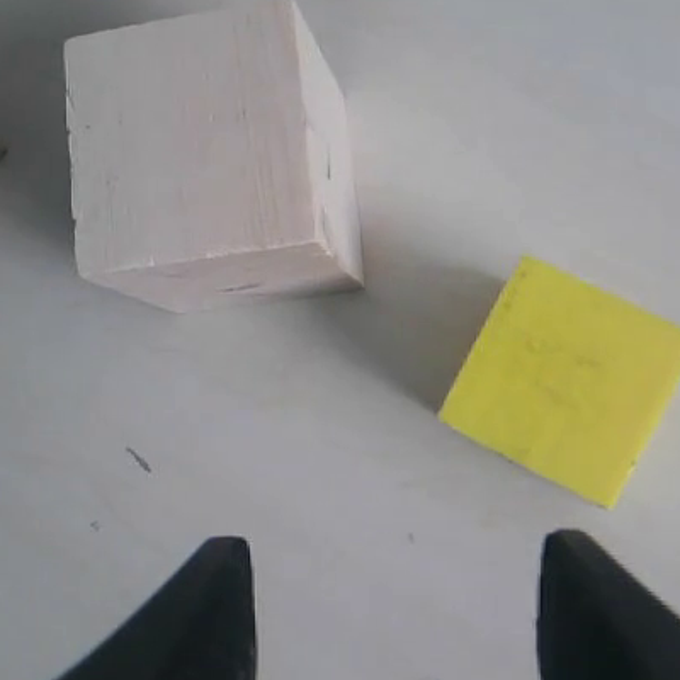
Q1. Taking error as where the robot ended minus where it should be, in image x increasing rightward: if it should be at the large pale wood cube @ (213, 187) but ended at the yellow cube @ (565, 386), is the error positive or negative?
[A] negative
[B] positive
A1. B

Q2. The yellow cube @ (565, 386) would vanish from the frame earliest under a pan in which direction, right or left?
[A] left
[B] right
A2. A

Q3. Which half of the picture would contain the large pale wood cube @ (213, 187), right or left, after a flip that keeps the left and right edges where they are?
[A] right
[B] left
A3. B

